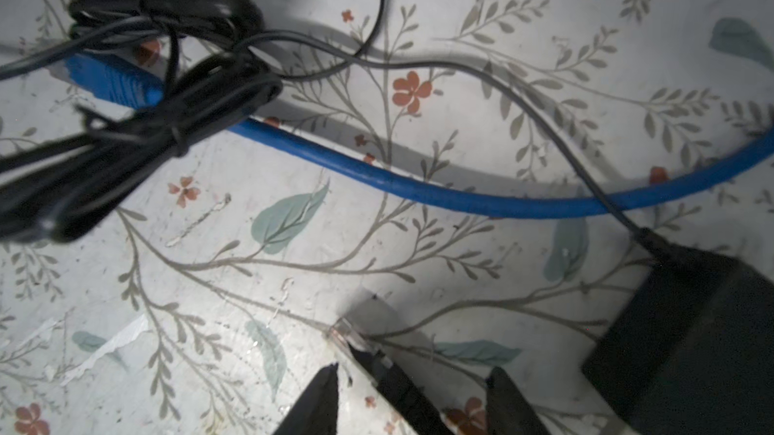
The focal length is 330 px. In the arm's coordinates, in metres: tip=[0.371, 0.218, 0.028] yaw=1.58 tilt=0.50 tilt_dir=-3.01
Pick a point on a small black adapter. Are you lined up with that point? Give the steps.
Small black adapter: pixel (707, 366)
Going straight down, the gripper lands at: (410, 370)
Error right in the picture ≈ 0.077 m
Error up in the picture ≈ 0.009 m
Picture right, in the arm's axes = (cos(yaw), sin(yaw)) = (cos(1.58), sin(1.58)) = (-0.009, 1.000)
Picture up, in the arm's axes = (-sin(yaw), cos(yaw)) = (-1.000, -0.009)
Move = error right × picture right + error up × picture up = 0.077 × (-0.009, 1.000) + 0.009 × (-1.000, -0.009) = (-0.010, 0.077) m
Goal = tip + move = (0.371, 0.218) + (-0.010, 0.077) = (0.361, 0.295) m
Distance to move = √((-0.010)² + 0.077²) = 0.078 m
Lined up (within 0.02 m)? 0.078 ≥ 0.02, so no
